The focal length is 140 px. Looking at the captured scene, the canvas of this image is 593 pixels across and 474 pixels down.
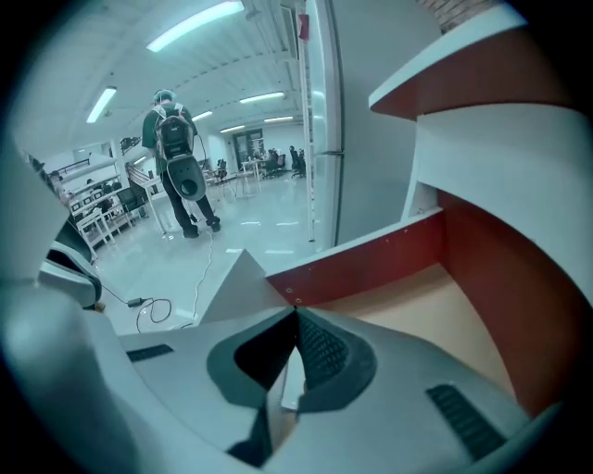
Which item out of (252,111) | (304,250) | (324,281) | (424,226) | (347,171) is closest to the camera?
(424,226)

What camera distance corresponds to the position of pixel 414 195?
0.132 metres

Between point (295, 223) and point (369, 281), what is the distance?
4.628 ft

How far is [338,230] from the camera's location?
540mm

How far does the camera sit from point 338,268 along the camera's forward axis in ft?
0.568

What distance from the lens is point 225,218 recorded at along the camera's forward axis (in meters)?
1.942

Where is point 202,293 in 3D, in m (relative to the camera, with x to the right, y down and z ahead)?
(-0.664, 0.388, 0.808)

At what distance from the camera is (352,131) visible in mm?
347

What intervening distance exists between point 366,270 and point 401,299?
78mm

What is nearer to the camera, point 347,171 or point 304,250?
point 347,171

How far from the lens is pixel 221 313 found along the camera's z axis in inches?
5.16

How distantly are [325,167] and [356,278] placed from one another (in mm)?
383

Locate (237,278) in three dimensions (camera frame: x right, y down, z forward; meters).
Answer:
(-0.079, 0.052, 0.167)

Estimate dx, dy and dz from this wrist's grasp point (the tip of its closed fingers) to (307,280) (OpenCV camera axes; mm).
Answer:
(19, 6, 83)

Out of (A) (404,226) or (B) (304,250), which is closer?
(A) (404,226)

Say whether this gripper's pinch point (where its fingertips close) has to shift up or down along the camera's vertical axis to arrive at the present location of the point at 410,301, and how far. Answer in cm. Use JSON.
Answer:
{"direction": "down", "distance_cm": 3.9}

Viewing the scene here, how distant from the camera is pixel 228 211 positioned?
2.154m

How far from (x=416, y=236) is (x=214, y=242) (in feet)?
5.339

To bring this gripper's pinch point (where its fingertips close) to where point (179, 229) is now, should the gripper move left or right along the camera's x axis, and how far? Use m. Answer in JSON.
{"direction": "left", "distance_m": 1.842}

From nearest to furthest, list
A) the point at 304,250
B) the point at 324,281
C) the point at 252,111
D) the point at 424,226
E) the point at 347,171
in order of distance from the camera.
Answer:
the point at 424,226, the point at 324,281, the point at 347,171, the point at 304,250, the point at 252,111

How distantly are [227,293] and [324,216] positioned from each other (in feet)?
1.470

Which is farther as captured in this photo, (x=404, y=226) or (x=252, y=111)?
(x=252, y=111)

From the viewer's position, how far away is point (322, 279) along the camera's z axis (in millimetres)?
186

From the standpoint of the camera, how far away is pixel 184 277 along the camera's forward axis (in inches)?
36.67

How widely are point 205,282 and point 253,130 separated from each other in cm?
455.1

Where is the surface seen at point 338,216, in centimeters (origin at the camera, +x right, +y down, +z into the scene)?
(14.9, -8.1, 50.5)

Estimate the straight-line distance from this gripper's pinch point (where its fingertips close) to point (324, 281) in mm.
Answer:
93
